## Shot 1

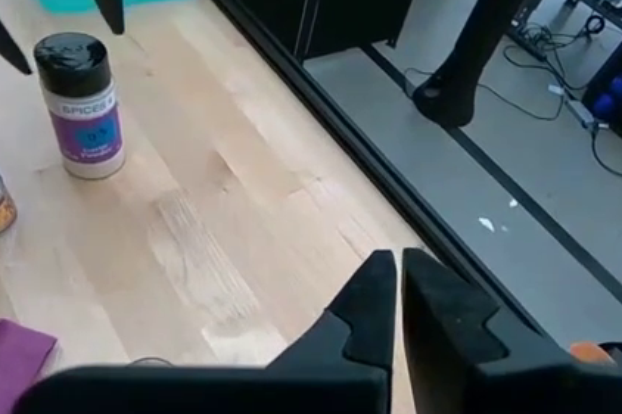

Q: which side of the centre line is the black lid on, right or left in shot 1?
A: left
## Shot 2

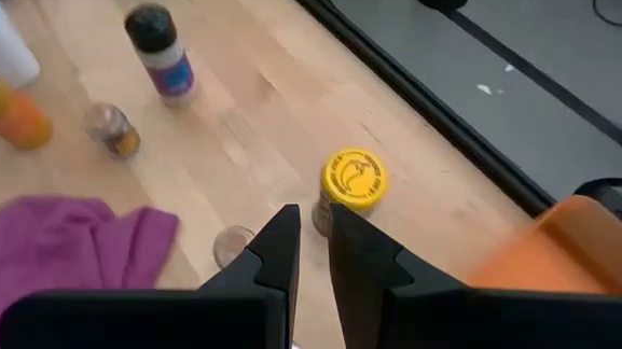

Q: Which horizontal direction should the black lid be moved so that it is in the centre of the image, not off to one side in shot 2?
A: right
